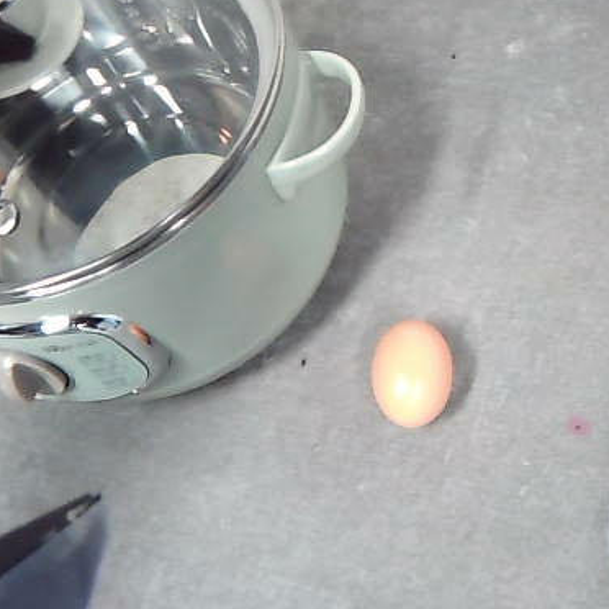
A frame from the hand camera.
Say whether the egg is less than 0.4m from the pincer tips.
Yep.
